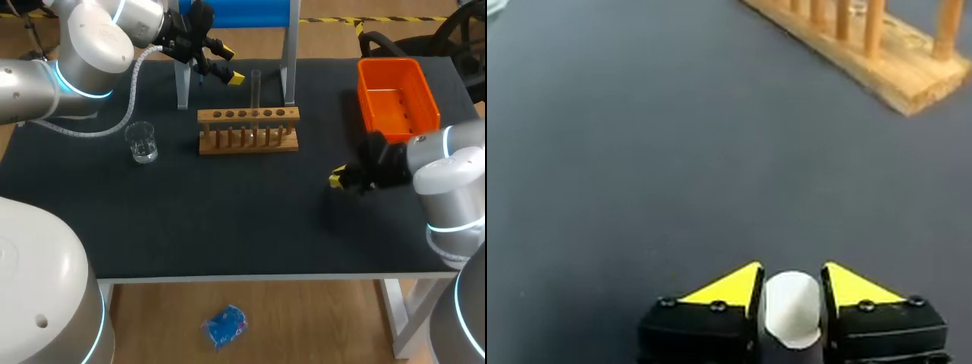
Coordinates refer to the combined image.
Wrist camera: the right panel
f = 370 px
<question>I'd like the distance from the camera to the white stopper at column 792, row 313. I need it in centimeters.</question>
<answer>9.7 centimeters</answer>
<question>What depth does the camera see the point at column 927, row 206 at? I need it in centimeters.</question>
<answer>15.3 centimeters</answer>
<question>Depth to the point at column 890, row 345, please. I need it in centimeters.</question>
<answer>6.8 centimeters</answer>
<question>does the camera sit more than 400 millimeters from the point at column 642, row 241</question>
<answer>No</answer>
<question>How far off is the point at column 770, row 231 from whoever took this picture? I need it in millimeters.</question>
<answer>162 millimeters</answer>
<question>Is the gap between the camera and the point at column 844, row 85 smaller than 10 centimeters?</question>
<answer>No</answer>
